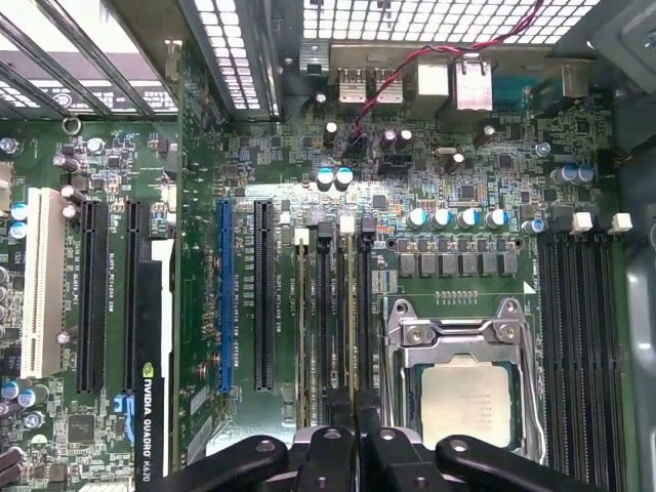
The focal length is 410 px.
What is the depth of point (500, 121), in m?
0.21
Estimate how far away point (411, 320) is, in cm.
19.7
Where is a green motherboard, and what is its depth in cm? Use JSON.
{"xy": [452, 205], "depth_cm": 20.6}
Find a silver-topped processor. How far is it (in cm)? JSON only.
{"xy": [467, 401], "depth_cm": 19.2}
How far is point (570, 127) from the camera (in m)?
0.21
